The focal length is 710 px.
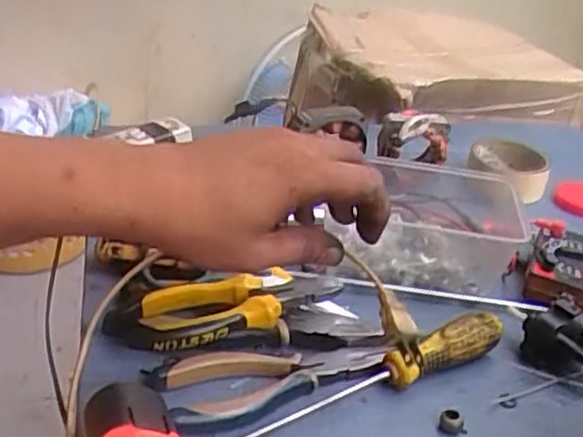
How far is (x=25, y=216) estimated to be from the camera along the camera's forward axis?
0.362m

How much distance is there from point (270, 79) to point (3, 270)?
0.791 meters

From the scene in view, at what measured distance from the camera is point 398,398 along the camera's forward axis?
1.585ft

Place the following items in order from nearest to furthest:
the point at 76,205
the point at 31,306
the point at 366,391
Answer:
the point at 76,205, the point at 366,391, the point at 31,306

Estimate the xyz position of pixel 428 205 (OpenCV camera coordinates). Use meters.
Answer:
(0.134, -0.012, 0.692)

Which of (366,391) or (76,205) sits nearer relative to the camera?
(76,205)

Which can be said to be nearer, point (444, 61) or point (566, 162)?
point (566, 162)

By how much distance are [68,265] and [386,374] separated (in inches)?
48.93

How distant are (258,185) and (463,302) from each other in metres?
0.288

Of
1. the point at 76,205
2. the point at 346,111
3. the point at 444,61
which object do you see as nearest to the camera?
the point at 76,205

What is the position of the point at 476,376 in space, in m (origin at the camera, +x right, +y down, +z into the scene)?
(0.135, 0.115, 0.513)

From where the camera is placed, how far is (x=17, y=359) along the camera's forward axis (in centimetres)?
148.5

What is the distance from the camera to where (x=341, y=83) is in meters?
1.048

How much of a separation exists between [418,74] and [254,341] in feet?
2.278

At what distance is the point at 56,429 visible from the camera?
1.281 m

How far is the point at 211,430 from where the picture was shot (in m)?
0.441

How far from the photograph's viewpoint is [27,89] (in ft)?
6.777

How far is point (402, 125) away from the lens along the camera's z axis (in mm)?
710

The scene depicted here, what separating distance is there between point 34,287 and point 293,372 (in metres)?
1.332

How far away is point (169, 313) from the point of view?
51.3 centimetres

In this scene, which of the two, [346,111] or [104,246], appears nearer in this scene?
[104,246]

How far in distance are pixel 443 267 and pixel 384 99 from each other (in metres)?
0.385

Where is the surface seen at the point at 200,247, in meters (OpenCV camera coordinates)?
(-0.049, 0.016, 0.383)
